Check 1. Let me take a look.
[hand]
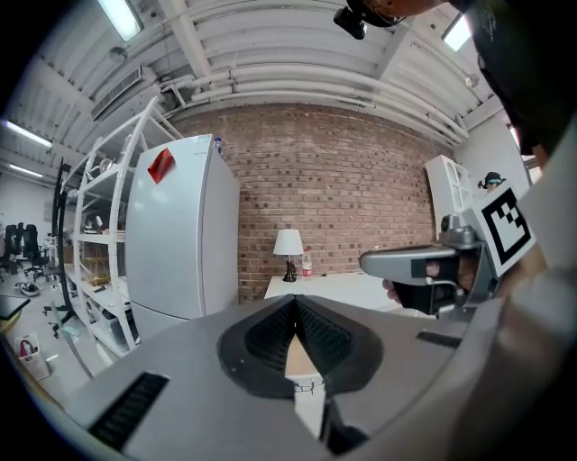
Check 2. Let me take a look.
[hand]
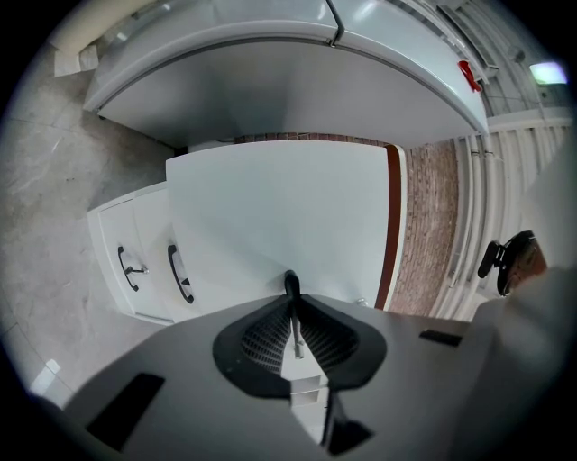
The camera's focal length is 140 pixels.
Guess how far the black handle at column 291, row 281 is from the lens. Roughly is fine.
111mm
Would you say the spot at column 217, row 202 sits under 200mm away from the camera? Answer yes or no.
yes
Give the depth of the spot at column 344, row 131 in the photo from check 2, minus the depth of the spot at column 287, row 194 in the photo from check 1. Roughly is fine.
-532mm
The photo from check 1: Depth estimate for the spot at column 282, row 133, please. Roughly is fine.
1159mm
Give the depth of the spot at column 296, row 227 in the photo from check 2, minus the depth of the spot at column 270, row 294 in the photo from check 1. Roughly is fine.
-557mm
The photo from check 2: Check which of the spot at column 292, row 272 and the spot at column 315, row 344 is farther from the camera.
the spot at column 292, row 272
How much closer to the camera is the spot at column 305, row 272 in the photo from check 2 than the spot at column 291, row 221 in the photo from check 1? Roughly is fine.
979mm
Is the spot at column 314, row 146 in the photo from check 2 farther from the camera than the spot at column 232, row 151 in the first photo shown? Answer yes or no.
no
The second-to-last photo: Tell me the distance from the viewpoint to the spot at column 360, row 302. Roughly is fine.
546mm
